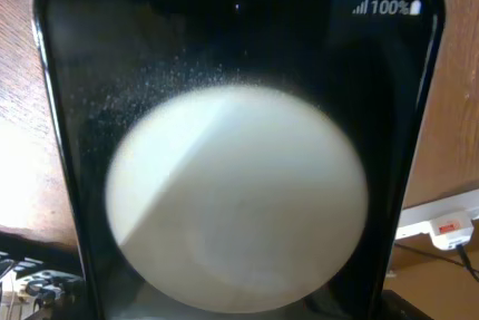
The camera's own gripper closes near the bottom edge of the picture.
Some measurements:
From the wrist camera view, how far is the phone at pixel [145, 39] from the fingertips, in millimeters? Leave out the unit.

68

